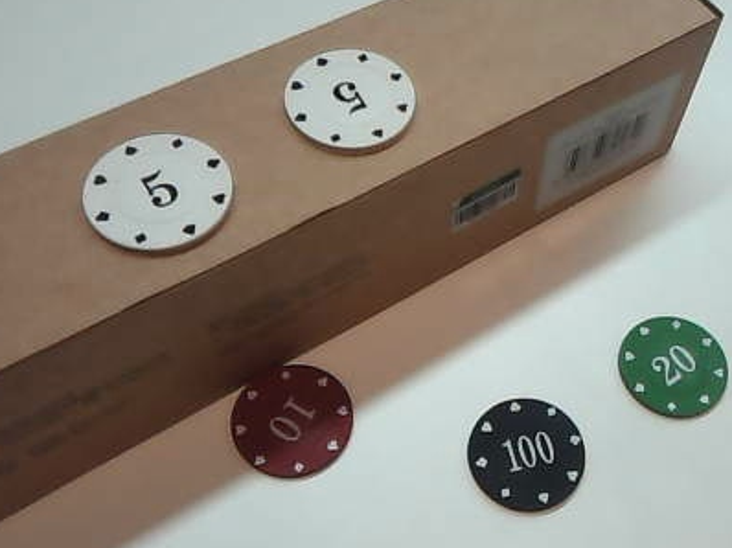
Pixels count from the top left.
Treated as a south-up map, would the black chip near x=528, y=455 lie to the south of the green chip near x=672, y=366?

No

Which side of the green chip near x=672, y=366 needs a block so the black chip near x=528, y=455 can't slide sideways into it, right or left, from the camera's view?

Left

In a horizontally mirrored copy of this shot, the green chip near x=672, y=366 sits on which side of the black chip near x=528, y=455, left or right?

Left

